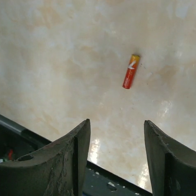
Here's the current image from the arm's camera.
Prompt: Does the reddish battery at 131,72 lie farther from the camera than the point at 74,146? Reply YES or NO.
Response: YES

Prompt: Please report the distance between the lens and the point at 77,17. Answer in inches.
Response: around 9.6in

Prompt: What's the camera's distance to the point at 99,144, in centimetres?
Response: around 28.1cm

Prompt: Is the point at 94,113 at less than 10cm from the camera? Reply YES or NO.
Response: NO

